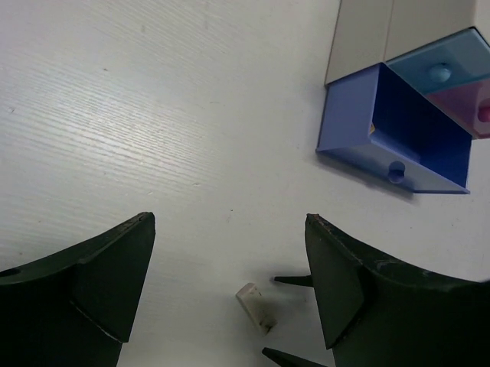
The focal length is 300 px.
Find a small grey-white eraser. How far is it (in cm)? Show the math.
Position in the image: (250, 298)
Endpoints: (248, 314), (266, 302)
Apparent size = √((266 − 248)² + (314 − 302)²) = 22 px
Physical size ≈ 2.2 cm
Distance from the camera = focal length × physical size / apparent size = 300 × 2.2 / 22 = 30.0 cm
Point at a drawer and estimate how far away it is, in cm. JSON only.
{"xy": [381, 128], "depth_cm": 43.0}
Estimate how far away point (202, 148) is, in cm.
28.9
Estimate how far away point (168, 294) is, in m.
0.27
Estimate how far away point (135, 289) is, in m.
0.12
